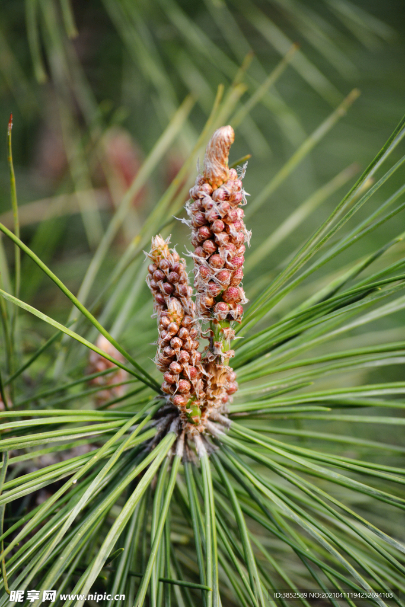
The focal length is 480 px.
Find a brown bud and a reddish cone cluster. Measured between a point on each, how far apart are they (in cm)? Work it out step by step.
Brown bud: pixel (218, 156), depth ≈ 12.0 cm
Reddish cone cluster: pixel (212, 294), depth ≈ 12.9 cm
Difference across the image ≈ 3.4 cm
Depth difference = 12.9 - 12.0 = 0.9 cm
Total distance = sqrt(difference across the image^2 + depth difference^2) = sqrt(3.4^2 + 0.9^2) = 3.5 cm
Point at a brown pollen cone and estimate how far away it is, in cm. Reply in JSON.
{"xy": [218, 262], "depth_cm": 12.5}
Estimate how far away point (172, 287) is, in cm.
13.3
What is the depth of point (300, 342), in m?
0.167
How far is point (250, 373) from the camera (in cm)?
16.7
